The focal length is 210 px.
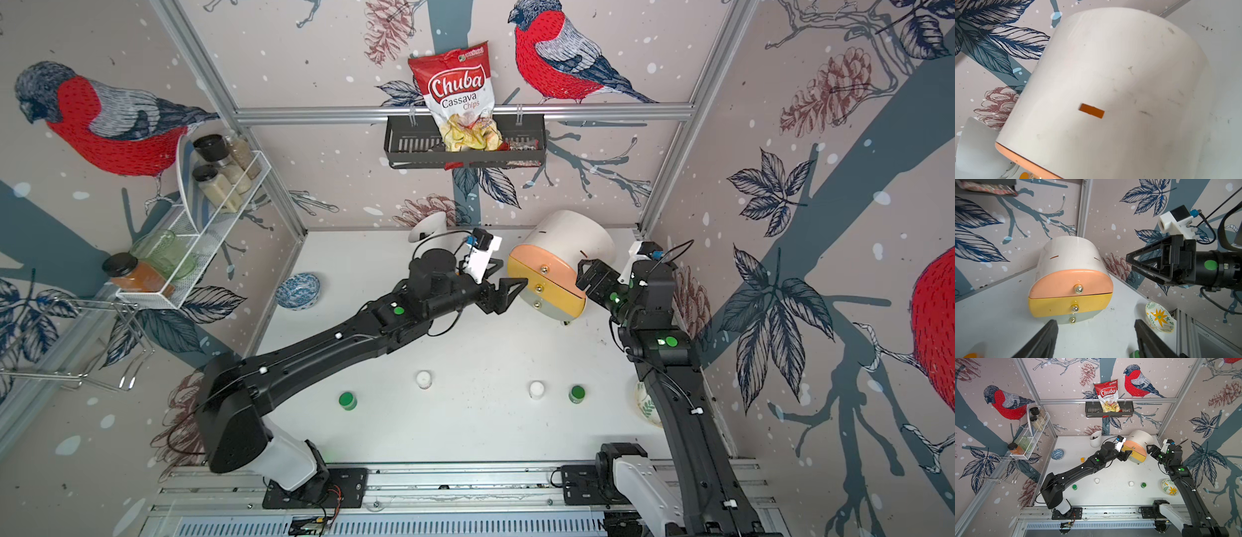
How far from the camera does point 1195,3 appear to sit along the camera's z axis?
19.75 inches

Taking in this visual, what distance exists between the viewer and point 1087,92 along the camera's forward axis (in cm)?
18.6

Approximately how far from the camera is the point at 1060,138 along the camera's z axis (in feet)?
0.560

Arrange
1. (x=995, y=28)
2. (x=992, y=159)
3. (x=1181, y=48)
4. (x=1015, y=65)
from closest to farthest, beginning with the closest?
(x=1181, y=48) → (x=992, y=159) → (x=995, y=28) → (x=1015, y=65)

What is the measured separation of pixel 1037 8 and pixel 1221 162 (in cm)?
47.5

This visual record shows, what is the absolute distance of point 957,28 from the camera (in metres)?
0.488

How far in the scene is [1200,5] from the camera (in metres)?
0.492

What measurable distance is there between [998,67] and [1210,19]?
21.03 inches

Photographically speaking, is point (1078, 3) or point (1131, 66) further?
point (1078, 3)

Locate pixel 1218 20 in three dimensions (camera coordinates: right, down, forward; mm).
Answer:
(229, -123, 451)

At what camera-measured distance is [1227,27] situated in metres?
0.433

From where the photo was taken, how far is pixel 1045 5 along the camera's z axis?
512 millimetres

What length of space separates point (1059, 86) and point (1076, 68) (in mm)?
23

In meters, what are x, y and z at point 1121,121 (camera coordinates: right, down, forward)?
(0.018, 0.026, 0.176)

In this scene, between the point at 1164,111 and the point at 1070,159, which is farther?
the point at 1164,111

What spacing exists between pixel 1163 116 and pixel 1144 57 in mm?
53

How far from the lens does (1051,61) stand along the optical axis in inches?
8.78

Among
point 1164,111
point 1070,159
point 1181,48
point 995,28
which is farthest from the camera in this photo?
point 995,28

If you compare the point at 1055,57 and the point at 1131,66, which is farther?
the point at 1055,57

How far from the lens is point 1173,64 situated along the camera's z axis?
20.5 centimetres

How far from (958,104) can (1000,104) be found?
0.131 meters

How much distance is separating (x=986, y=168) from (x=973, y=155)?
0.053 m

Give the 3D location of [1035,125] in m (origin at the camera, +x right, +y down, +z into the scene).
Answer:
(-0.058, 0.031, 0.184)
